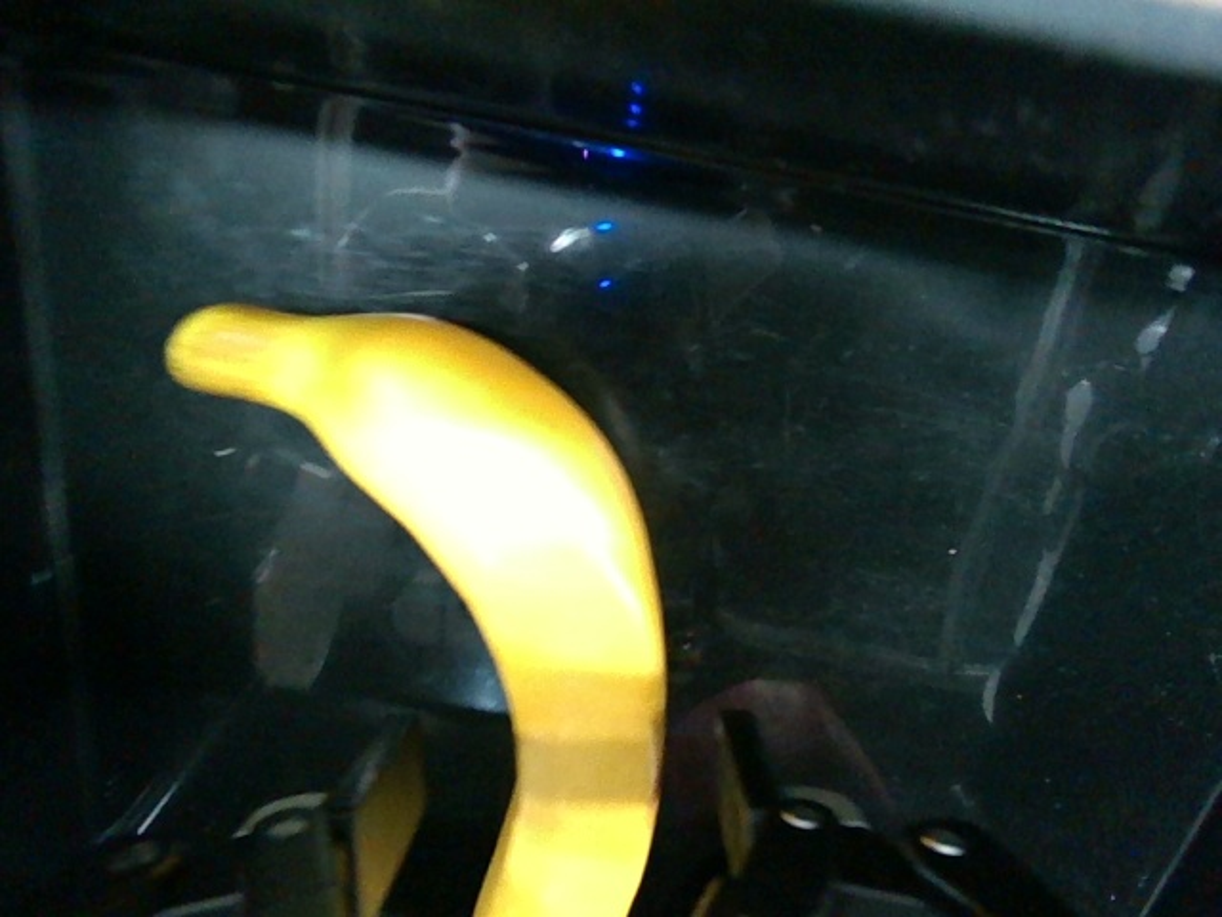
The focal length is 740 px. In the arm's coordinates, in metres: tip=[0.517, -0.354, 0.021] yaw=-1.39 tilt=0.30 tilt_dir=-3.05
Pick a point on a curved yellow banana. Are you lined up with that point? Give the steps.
Curved yellow banana: pixel (514, 554)
Spot straight below the gripper: (570, 746)
Error right in the image ≈ -0.006 m
Error up in the image ≈ 0.054 m
Image right, in the arm's axes = (cos(yaw), sin(yaw)) = (cos(-1.39), sin(-1.39)) = (0.180, -0.984)
Image up, in the arm's axes = (-sin(yaw), cos(yaw)) = (0.984, 0.180)
Move = error right · image right + error up · image up = -0.006 · (0.180, -0.984) + 0.054 · (0.984, 0.180) = (0.052, 0.016) m
New position = tip + move = (0.517, -0.354) + (0.052, 0.016) = (0.569, -0.338) m
Length of the move = √(0.052² + 0.016²) = 0.054 m
Lined up (within 0.02 m)? 0.054 ≥ 0.02, so no
